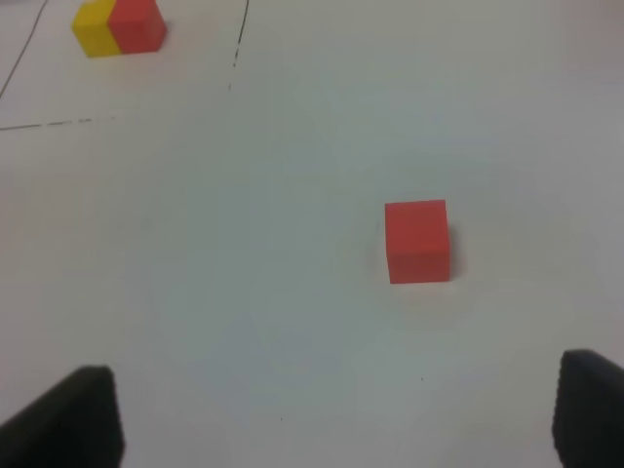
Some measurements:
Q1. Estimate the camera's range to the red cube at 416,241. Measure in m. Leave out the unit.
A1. 0.339

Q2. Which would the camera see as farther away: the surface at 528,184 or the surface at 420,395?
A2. surface at 528,184

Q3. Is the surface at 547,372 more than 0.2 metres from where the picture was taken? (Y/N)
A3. Y

